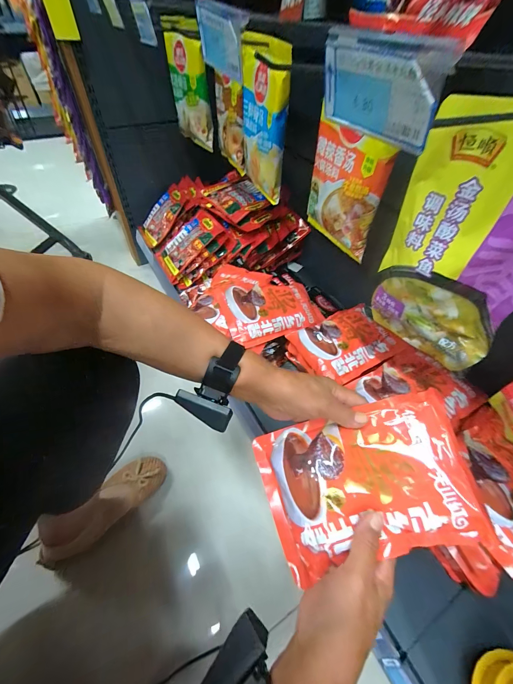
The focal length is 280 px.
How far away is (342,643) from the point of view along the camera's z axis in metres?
0.227

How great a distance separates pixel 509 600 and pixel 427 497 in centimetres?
29.7

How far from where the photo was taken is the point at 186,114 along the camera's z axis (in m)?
0.743

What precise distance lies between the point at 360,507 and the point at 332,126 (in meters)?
0.518

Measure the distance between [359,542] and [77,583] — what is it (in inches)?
22.34

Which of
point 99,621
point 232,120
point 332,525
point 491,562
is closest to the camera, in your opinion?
point 332,525

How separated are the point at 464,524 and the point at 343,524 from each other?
0.380 ft

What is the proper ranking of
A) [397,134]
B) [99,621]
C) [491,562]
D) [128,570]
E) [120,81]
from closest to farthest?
[397,134] → [491,562] → [99,621] → [128,570] → [120,81]

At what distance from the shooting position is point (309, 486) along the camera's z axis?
324 mm

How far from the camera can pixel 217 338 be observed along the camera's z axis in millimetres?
326

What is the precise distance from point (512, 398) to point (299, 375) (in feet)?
0.780

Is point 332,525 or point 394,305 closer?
point 332,525

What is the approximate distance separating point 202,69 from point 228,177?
284 millimetres

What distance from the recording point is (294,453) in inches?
14.08

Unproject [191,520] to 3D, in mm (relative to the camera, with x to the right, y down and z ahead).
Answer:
(-141, 390, 612)

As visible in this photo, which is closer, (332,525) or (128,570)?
(332,525)

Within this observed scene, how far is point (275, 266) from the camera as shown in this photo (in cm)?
85.9

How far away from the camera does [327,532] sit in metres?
0.298

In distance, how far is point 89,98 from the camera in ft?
2.679

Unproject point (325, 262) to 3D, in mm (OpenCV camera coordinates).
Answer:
(210, -243, 859)

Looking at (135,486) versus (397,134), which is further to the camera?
(135,486)

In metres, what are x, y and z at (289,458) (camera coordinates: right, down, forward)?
(0.041, 0.149, 0.357)

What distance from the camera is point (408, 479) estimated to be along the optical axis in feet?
1.008
